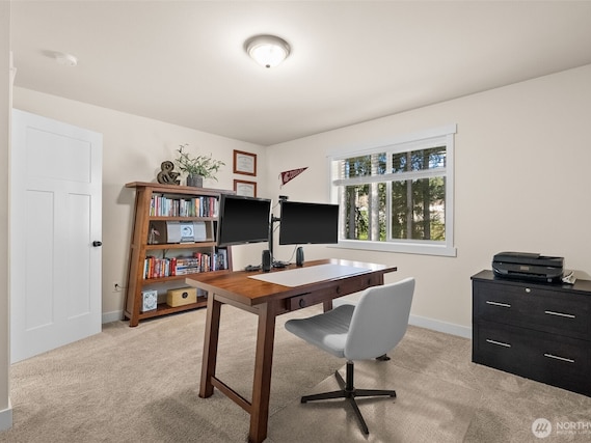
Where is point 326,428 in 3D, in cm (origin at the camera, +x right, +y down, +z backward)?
(17, 113, -167)

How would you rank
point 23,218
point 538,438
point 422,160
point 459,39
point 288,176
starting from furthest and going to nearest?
point 288,176, point 422,160, point 23,218, point 459,39, point 538,438

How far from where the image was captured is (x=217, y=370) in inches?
91.2

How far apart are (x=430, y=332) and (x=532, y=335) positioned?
3.38 ft

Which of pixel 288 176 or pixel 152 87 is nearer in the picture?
pixel 152 87

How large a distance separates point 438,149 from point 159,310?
356 centimetres

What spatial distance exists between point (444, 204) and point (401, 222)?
53 cm

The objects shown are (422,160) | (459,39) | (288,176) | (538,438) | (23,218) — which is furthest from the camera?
(288,176)

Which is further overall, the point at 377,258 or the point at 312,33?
the point at 377,258

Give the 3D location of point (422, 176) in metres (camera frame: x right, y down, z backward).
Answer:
(1.38, -0.49, -3.35)

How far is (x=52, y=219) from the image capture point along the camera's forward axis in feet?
8.81

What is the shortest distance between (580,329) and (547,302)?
0.22 metres

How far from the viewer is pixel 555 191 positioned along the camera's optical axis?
2531mm

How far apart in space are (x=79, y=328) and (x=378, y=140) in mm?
3662

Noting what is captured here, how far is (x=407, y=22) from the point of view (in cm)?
189

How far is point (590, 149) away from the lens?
238 centimetres

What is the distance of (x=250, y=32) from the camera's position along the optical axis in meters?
2.00

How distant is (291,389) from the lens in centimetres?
206

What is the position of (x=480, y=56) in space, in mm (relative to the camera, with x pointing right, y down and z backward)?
(1360, -1215, -2260)

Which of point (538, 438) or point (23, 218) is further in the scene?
point (23, 218)

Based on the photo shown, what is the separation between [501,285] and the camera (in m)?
2.34

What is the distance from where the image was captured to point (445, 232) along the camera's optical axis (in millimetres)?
3194

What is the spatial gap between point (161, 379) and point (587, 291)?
295 cm
